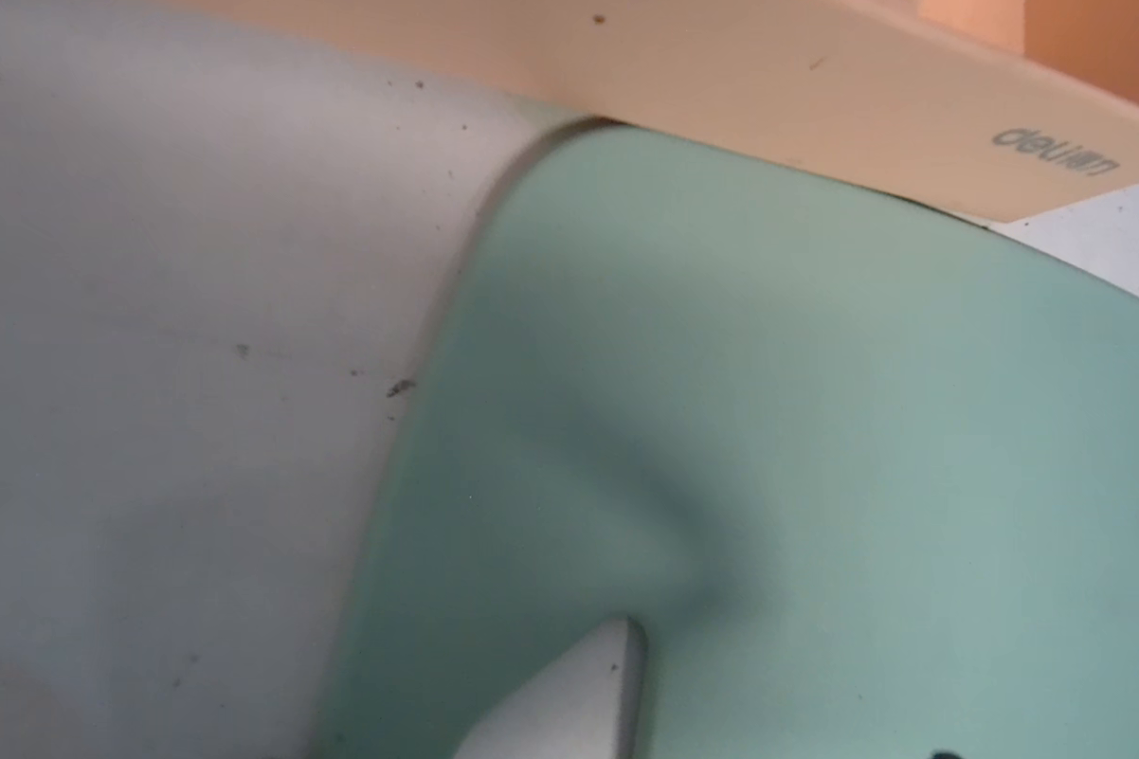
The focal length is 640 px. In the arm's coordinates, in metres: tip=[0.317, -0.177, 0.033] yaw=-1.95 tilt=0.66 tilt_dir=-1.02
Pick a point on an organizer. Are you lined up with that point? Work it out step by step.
Organizer: at (978, 5)
Going straight down, the gripper lands at: (570, 699)
Error right in the picture ≈ 0.097 m
Error up in the picture ≈ 0.135 m
Picture right, in the arm's axes = (cos(yaw), sin(yaw)) = (cos(-1.95), sin(-1.95)) = (-0.370, -0.929)
Picture up, in the arm's axes = (-sin(yaw), cos(yaw)) = (0.929, -0.370)
Move = error right × picture right + error up × picture up = 0.097 × (-0.370, -0.929) + 0.135 × (0.929, -0.370) = (0.090, -0.140) m
New position = tip + move = (0.317, -0.177) + (0.090, -0.140) = (0.407, -0.317) m
Length of the move = √(0.090² + (-0.140)²) = 0.166 m
Lined up (within 0.02 m)? 0.166 ≥ 0.02, so no
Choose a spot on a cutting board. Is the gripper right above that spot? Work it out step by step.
Cutting board: at (946, 506)
Going straight down, the gripper lands at: (570, 699)
Error right in the picture ≈ 0.093 m
Error up in the picture ≈ 0.026 m
Picture right, in the arm's axes = (cos(yaw), sin(yaw)) = (cos(-1.95), sin(-1.95)) = (-0.370, -0.929)
Picture up, in the arm's axes = (-sin(yaw), cos(yaw)) = (0.929, -0.370)
Move = error right × picture right + error up × picture up = 0.093 × (-0.370, -0.929) + 0.026 × (0.929, -0.370) = (-0.010, -0.096) m
New position = tip + move = (0.317, -0.177) + (-0.010, -0.096) = (0.307, -0.273) m
Length of the move = √((-0.010)² + (-0.096)²) = 0.097 m
Lined up (within 0.02 m)? 0.097 ≥ 0.02, so no
